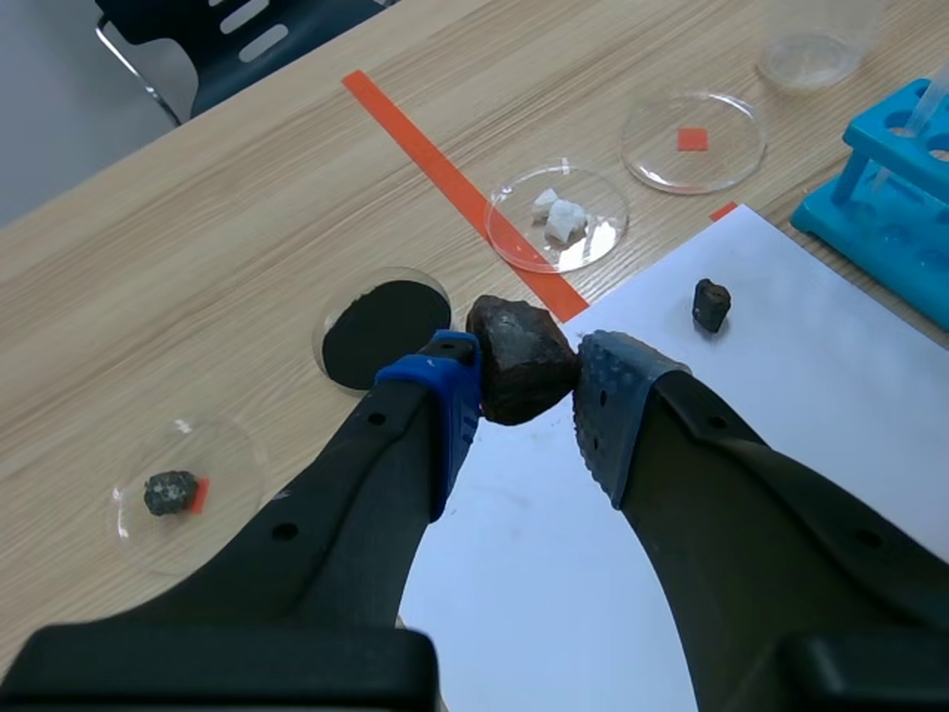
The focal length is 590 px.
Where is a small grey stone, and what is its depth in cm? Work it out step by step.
Pixel: (172, 491)
Endpoints: (168, 471), (173, 512)
Apparent size = sqrt((173 - 168)^2 + (512 - 471)^2) = 41 px
Actual size: about 2.3 cm
Distance from the camera = focal length * actual size / apparent size = 590 * 2.3 / 41 = 33.1 cm
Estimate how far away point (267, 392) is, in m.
0.36
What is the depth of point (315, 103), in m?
0.49
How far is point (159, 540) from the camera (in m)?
0.32
